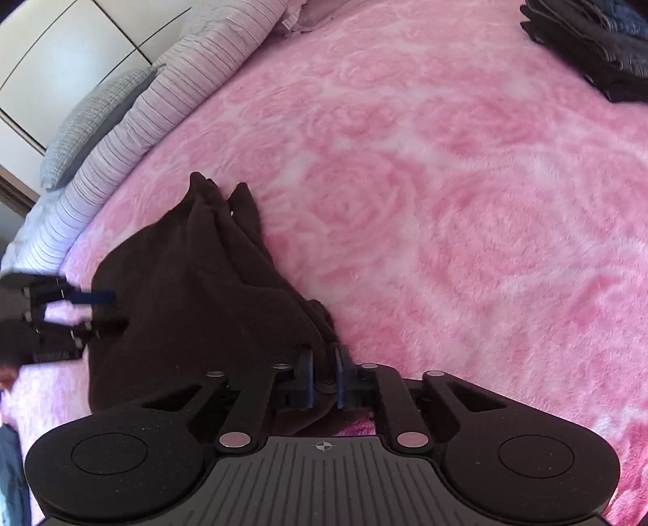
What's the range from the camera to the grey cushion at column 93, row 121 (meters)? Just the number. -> 0.451
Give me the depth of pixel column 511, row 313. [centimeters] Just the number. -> 14.4
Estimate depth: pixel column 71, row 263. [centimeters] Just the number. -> 44.8
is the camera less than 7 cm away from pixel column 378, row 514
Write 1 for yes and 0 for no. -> 1
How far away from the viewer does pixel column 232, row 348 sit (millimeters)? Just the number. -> 183
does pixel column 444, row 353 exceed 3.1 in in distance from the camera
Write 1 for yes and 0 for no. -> 1
